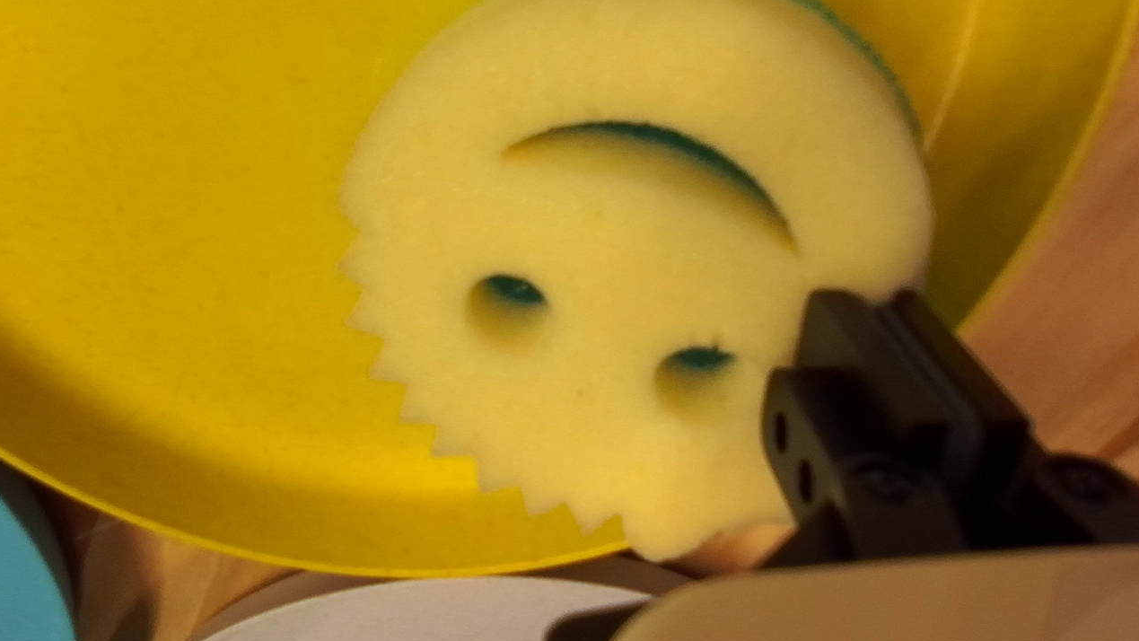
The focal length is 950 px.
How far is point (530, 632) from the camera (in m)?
0.287
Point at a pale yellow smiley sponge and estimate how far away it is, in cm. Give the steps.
Position in the image: (592, 238)
Edges: (378, 107), (800, 325)
Size in the image = √((800 - 378)² + (325 - 107)²) = 475 px
Real size ≈ 7.7 cm
Distance from the camera = focal length × real size / size in the image = 950 × 7.7 / 475 = 15.4 cm
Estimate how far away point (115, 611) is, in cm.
28.5
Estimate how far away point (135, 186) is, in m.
0.197
